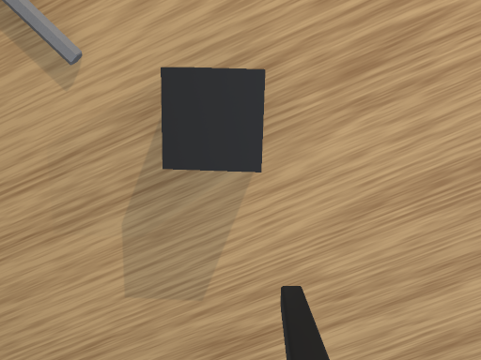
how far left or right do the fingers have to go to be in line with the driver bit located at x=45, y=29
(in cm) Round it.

Maybe 7 cm left.

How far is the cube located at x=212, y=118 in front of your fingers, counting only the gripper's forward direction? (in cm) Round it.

Roughly 9 cm.

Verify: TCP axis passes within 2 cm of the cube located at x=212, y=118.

no

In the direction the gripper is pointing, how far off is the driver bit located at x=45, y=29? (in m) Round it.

I'd say 0.13 m.

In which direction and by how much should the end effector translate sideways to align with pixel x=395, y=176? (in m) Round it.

From here, 0.12 m right.

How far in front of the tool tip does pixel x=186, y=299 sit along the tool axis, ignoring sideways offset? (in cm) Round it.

Approximately 14 cm.

